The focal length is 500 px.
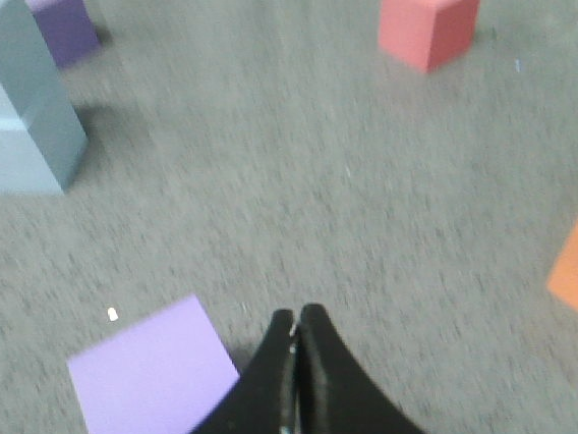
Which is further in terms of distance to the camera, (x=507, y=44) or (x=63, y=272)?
(x=507, y=44)

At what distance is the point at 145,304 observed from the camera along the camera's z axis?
308mm

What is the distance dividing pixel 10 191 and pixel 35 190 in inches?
0.74

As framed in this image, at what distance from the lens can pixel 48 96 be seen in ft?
1.174

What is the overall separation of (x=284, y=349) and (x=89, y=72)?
461 mm

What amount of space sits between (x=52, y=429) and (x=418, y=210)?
253mm

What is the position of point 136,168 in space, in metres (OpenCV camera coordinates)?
(-0.117, -0.037, 0.389)

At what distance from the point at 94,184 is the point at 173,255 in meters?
0.098

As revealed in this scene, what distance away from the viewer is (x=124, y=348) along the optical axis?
0.730 feet

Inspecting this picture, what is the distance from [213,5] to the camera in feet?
1.831

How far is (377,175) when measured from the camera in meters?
0.370

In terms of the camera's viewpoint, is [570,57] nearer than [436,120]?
No

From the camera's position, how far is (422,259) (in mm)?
319

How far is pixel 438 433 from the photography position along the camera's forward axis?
0.818 feet

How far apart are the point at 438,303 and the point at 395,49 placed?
269 mm

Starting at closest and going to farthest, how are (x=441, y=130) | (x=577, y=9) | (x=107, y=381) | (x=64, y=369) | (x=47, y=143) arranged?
(x=107, y=381) → (x=64, y=369) → (x=47, y=143) → (x=441, y=130) → (x=577, y=9)

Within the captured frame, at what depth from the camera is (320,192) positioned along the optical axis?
0.362 metres

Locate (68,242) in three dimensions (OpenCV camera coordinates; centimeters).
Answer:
(-14.8, 1.7, 34.3)

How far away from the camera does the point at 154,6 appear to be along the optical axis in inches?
22.15

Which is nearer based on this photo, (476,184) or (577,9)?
(476,184)

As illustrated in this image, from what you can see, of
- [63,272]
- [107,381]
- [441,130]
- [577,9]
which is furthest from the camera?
[577,9]

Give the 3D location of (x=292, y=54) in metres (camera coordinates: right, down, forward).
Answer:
(0.004, -0.158, 0.485)

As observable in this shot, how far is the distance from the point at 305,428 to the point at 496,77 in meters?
0.423
